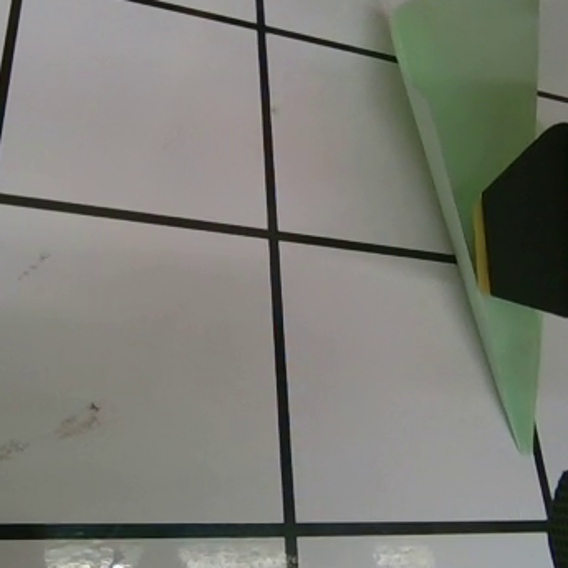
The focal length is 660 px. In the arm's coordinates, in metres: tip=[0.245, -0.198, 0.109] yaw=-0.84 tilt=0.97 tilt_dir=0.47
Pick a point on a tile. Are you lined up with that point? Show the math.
Tile: pixel (125, 373)
Spot straight below the gripper: (105, 539)
Offset right in the picture ≈ 0.002 m
Offset up in the picture ≈ 0.047 m
Picture right, in the arm's axes = (cos(yaw), sin(yaw)) = (cos(-0.84), sin(-0.84)) = (0.667, -0.745)
Picture up, in the arm's axes = (-sin(yaw), cos(yaw)) = (0.745, 0.667)
Move = offset right × picture right + offset up × picture up = 0.002 × (0.667, -0.745) + 0.047 × (0.745, 0.667) = (0.036, 0.030) m
Goal = tip + move = (0.245, -0.198) + (0.036, 0.030) = (0.281, -0.168) m
Distance to move = √(0.036² + 0.030²) = 0.047 m
Lined up (within 0.02 m)? 0.047 ≥ 0.02, so no
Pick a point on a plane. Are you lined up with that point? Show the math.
Plane: pixel (471, 75)
Spot straight below the gripper: (105, 539)
Offset right in the picture ≈ 0.148 m
Offset up in the picture ≈ 0.198 m
Picture right, in the arm's axes = (cos(yaw), sin(yaw)) = (cos(-0.84), sin(-0.84)) = (0.667, -0.745)
Picture up, in the arm's axes = (-sin(yaw), cos(yaw)) = (0.745, 0.667)
Move = offset right × picture right + offset up × picture up = 0.148 × (0.667, -0.745) + 0.198 × (0.745, 0.667) = (0.246, 0.022) m
Goal = tip + move = (0.245, -0.198) + (0.246, 0.022) = (0.491, -0.176) m
Distance to move = √(0.246² + 0.022²) = 0.247 m
Lined up (within 0.02 m)? 0.247 ≥ 0.02, so no
